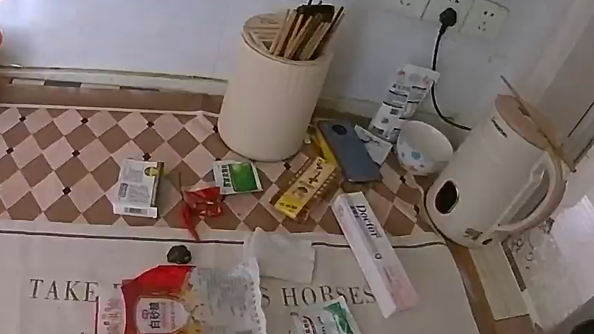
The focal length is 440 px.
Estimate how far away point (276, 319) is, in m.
0.562
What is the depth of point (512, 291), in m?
0.681
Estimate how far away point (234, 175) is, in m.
0.704
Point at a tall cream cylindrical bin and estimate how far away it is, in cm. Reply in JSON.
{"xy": [272, 94], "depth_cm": 63.8}
